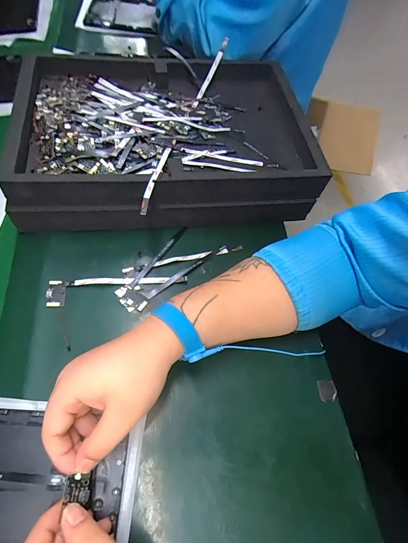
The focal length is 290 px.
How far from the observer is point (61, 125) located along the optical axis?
16.48 inches

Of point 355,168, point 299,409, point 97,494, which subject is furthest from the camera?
point 355,168

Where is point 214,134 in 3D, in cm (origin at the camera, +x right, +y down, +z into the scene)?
(1.4, -21.0, 47.4)

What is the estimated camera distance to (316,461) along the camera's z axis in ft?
0.953

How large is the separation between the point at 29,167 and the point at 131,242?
16.4cm

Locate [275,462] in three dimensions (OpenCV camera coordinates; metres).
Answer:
(0.075, 0.202, 0.287)

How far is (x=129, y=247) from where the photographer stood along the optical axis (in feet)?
1.351

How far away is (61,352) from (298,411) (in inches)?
10.99

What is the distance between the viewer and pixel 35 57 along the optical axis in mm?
491

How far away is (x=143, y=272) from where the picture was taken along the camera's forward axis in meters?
0.388

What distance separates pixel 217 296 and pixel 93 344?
0.524ft

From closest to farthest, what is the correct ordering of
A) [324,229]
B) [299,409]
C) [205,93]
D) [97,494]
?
[97,494] < [299,409] < [324,229] < [205,93]

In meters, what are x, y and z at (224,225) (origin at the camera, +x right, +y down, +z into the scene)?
(0.030, -0.068, 0.455)

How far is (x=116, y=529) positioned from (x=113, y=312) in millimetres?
219

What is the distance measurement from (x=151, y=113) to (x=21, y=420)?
0.461 metres

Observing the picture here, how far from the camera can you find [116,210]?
40.2 cm

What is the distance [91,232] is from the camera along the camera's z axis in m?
0.416

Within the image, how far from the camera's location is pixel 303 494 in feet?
0.904

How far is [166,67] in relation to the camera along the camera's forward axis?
528mm

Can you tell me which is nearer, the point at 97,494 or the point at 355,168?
the point at 97,494

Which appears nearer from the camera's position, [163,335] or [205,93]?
[163,335]

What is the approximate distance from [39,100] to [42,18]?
0.489 meters

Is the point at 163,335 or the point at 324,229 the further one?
the point at 324,229
